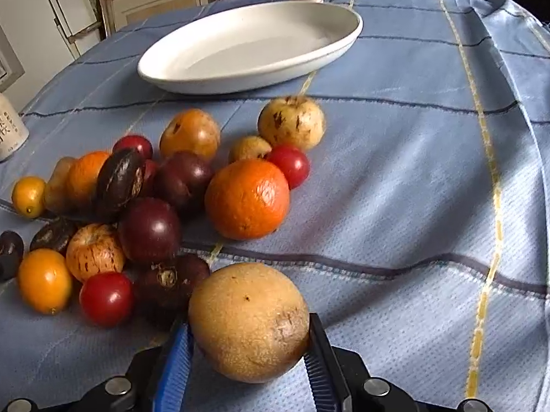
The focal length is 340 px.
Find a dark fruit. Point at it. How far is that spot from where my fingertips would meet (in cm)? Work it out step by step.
Where the fingertips would meet: at (252, 330), depth ≈ 12.9 cm
Dark fruit: at (150, 232), depth ≈ 17.5 cm
Forward = object depth − fingertip depth = 17.5 − 12.9 = 4.6 cm
Right of the fingertips ≈ -5.4 cm
Down from the fingertips ≈ -3.9 cm
Total distance = √(forward² + right² + down²) = √(4.6² + (-5.4)² + (-3.9)²) = 8.1 cm
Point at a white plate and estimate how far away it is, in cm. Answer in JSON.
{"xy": [257, 45], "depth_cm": 37.4}
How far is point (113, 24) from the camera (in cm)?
133.8
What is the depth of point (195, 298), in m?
0.116
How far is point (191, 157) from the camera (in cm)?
20.0
